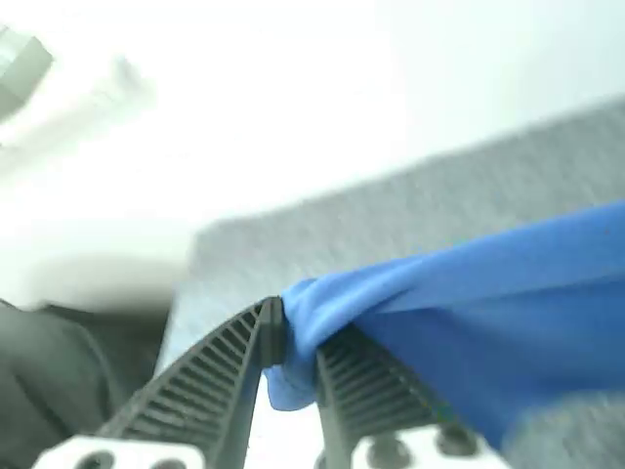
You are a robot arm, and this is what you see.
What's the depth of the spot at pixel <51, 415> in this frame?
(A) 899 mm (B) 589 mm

(B)

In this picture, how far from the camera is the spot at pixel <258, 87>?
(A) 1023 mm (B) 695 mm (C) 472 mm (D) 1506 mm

(C)

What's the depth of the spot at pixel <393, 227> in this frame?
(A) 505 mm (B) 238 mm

(A)

